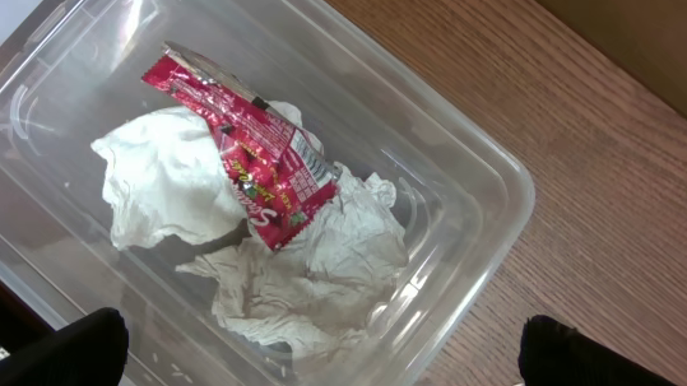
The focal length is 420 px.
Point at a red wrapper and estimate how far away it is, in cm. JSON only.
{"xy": [279, 172], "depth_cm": 24.9}
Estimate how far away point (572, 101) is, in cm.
29.4
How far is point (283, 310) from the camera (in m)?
0.256
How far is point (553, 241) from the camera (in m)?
0.284
